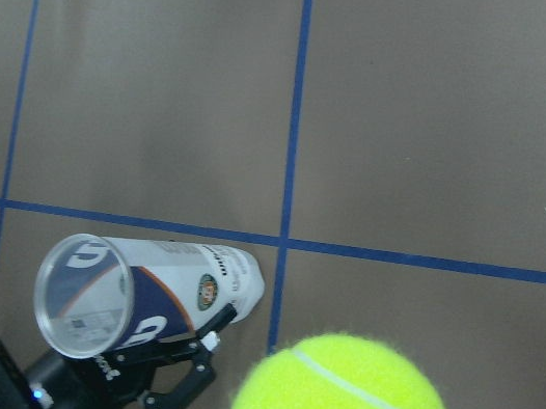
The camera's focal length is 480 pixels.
Tell me how far into the scene pixel (0, 229) sits, measured from the camera. Roughly is fine. Reply in plain English.
64 cm or so.
At what distance from the camera does pixel (99, 125) appear? Roughly is fine. Reply in plain English.
59 cm.
Is pixel (438, 224) at less than 30 cm from the camera? True or false?
false
How far does pixel (388, 2) lie from the point of view of this shot? Roughly is fine. Reply in plain English.
It's 47 cm away.
distance from camera to pixel (140, 196)? Roughly is fine. Reply in plain English.
Estimated at 56 cm.
Estimate how far pixel (0, 229) lies from pixel (515, 19) in the physical scene. Roughly is fine. Reply in plain English.
It's about 65 cm.
Find the depth of pixel (515, 19). Roughly is fine. Reply in plain English.
42 cm or so.
Estimate how far from the lens pixel (372, 152) is. Roughly is fine. Reply in plain English.
About 46 cm from the camera.
